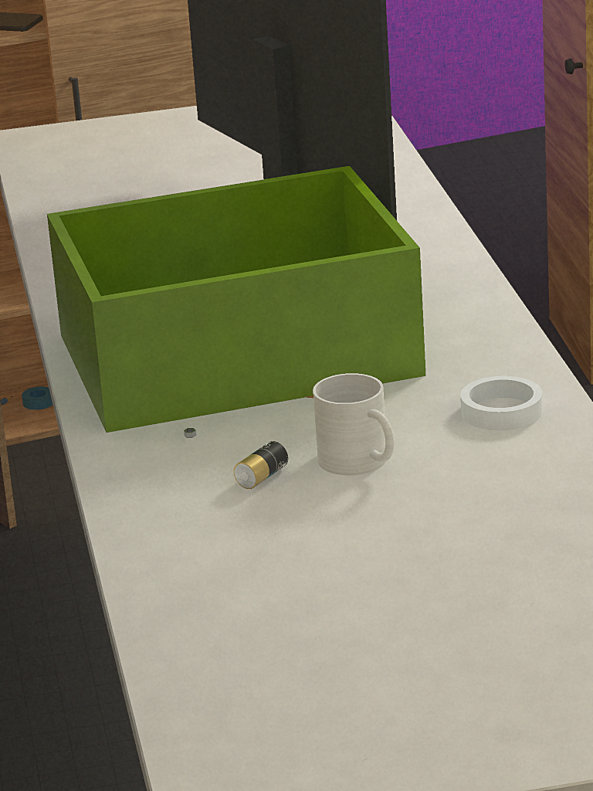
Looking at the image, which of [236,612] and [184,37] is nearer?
[236,612]

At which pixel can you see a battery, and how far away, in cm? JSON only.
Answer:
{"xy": [260, 465], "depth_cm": 281.6}

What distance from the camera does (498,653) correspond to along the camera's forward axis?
2.477 meters

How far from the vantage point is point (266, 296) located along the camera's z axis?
2.958 m

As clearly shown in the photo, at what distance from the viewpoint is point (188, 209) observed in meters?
3.199

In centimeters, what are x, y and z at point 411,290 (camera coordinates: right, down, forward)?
(13.8, -12.7, 300.6)

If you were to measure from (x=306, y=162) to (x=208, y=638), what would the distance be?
1.048 meters

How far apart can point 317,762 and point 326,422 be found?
1.912 ft

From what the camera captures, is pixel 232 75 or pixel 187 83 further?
pixel 187 83

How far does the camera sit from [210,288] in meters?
2.935

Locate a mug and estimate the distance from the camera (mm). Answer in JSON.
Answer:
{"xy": [351, 424], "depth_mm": 2810}

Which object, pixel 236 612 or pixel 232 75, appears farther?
pixel 232 75

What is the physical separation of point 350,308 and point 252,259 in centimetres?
29.4

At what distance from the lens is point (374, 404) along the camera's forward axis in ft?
9.230

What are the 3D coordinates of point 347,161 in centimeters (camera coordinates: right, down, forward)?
(6.8, -31.0, 331.4)

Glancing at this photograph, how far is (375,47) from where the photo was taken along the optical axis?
3168mm

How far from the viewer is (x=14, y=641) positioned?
3910mm

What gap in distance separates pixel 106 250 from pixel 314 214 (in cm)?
27.6

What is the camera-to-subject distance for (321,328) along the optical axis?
2996 mm
